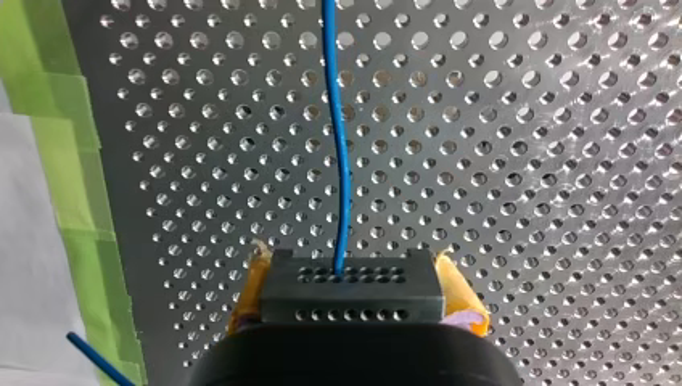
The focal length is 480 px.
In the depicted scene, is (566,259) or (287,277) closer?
(287,277)

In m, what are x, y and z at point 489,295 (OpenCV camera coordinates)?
(0.101, 0.061, 0.335)

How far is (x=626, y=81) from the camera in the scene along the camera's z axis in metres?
0.259

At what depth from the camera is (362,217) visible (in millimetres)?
317

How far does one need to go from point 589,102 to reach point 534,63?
0.127 ft

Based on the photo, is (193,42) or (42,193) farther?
(42,193)

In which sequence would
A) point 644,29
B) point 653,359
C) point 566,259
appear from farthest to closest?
point 653,359
point 566,259
point 644,29

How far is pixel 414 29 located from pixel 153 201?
0.196 meters

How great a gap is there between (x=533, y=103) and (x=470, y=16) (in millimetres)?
60

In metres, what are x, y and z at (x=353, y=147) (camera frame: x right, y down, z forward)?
(0.006, -0.036, 0.290)

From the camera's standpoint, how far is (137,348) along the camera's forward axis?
38.8 cm

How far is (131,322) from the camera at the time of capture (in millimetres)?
375

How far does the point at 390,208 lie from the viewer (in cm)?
30.8

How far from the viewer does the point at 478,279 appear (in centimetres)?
32.9

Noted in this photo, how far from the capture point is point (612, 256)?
31.3 centimetres

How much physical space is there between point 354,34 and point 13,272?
31.2 cm

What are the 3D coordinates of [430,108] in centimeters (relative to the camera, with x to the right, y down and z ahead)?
(4.9, -5.6, 27.4)

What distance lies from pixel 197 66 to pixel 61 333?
0.259 m

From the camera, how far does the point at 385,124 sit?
0.922 feet

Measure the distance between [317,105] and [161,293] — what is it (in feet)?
0.619

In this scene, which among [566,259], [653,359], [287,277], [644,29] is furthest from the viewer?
[653,359]

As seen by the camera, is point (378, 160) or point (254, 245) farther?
point (254, 245)

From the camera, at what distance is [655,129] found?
271 mm
